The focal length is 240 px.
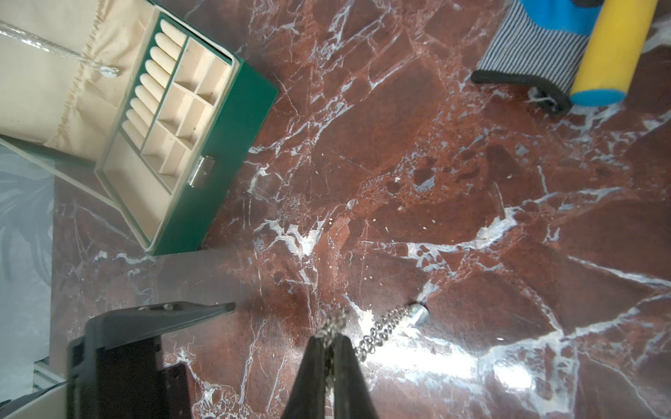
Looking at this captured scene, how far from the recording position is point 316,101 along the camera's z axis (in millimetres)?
257

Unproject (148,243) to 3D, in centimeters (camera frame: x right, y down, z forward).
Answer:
(-21.1, 3.5, 27.6)

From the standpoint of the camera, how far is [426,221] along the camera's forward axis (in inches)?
8.15

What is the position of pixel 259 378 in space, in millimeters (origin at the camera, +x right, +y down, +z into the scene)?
(-81, 183, 276)

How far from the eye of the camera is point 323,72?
0.836 ft

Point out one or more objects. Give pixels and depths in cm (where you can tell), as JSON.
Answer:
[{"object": "thin necklace", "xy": [55, 47]}, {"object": "open jewelry box", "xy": [225, 145], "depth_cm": 26.4}, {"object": "jewelry chain", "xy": [385, 326]}]

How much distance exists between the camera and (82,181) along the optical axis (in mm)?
304

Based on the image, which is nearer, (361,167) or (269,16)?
(361,167)

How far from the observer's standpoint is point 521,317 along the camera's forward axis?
6.98 inches

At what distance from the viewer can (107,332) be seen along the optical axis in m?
0.153

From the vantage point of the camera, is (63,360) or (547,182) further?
(63,360)

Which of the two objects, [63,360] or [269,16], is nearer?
[269,16]

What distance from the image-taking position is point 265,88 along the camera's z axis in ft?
0.854

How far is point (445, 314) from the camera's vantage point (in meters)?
0.198

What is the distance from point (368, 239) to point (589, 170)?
16.6 centimetres

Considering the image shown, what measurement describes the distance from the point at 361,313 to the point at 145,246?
256 mm

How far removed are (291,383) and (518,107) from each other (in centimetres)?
32.2

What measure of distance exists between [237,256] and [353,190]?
0.169 m
